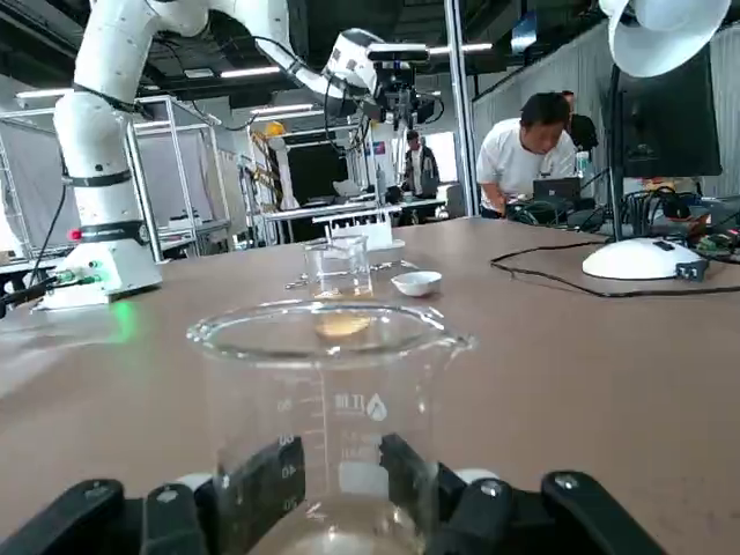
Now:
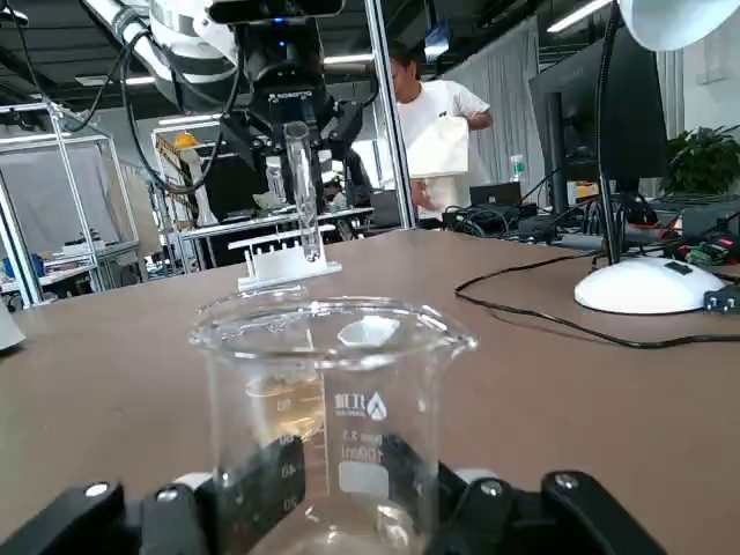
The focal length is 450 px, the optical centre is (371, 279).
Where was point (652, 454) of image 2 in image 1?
[573, 343]
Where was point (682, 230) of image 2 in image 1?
[710, 224]
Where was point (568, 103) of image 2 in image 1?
[631, 104]
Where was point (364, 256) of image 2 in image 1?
[427, 236]
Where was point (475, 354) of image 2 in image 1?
[489, 298]
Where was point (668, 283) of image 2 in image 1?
[653, 257]
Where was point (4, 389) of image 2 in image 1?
[157, 307]
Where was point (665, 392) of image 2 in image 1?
[606, 319]
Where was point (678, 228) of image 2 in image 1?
[708, 222]
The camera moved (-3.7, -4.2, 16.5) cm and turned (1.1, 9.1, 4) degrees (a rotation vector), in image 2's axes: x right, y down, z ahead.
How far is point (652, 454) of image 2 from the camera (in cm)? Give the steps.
Same point in image 1: (573, 343)
Lens distortion: small
Corrected for the turn = (573, 343) rotated by (-1.1, -9.1, -4) degrees = (497, 337)
Disparity in x = 497 - 652 = -155 px
Pixels from centre = 497 - 371 = 126 px
Depth = (focal length * move right - pixels from centre * move ahead) / disparity = (450 * (-3.7) - 126 * 16.5) / (-155) = (-1665 - 2079) / (-155) = -3744 / (-155) = 24.2 cm
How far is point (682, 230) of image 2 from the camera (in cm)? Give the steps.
Same point in image 1: (710, 224)
Lens distortion: small
Corrected for the turn = (710, 224) rotated by (-1.1, -9.1, -4) degrees = (605, 219)
Disparity in x = 605 - 682 = -77 px
Pixels from centre = 605 - 371 = 234 px
Depth = (focal length * move right - pixels from centre * move ahead) / disparity = (450 * (-3.7) - 234 * 16.5) / (-77) = (-1665 - 3861) / (-77) = -5526 / (-77) = 71.8 cm
